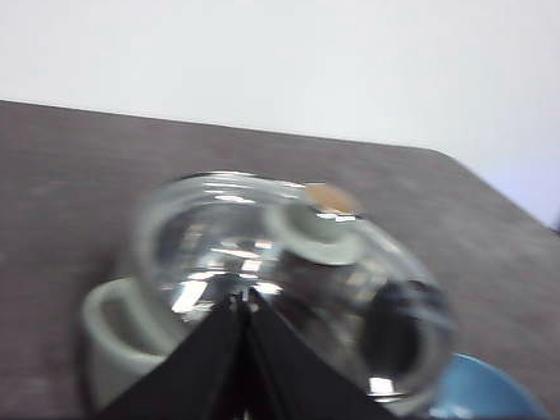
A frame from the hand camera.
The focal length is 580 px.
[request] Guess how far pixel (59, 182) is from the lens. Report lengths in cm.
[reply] 63.4 cm
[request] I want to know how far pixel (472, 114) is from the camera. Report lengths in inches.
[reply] 49.2 in
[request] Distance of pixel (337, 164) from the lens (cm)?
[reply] 97.9 cm
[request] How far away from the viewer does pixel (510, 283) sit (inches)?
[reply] 32.4 in
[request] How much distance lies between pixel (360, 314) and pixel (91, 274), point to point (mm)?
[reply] 243 mm
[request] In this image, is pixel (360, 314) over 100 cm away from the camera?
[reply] No
